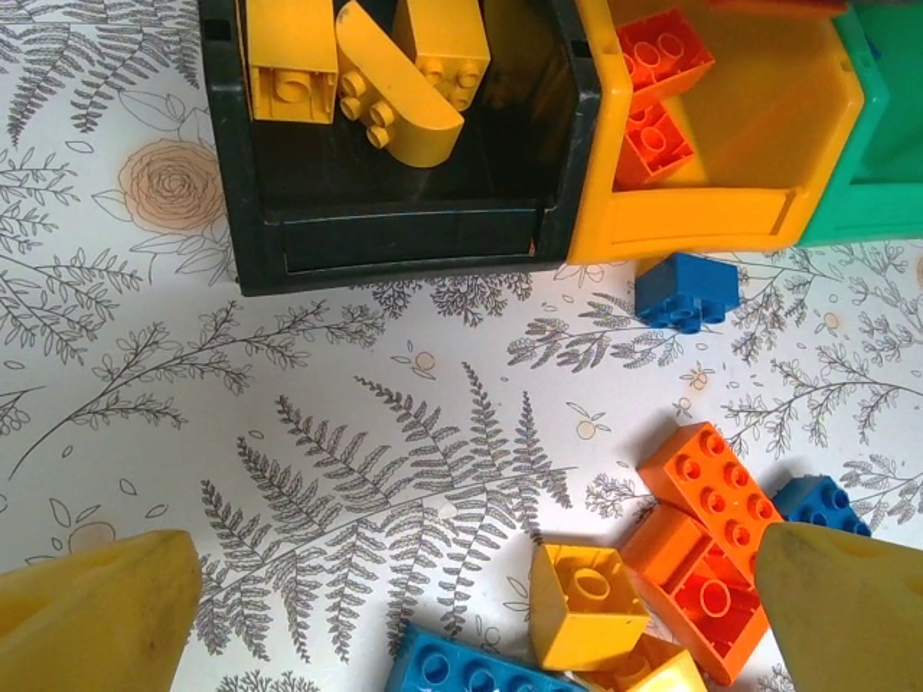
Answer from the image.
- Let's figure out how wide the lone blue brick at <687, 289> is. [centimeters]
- Looks like 4.3cm.
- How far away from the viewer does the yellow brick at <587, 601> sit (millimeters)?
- 191mm from the camera.
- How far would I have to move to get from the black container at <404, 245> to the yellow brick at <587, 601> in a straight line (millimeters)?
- Around 137mm.
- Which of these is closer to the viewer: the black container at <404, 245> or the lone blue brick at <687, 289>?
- The black container, it seems.
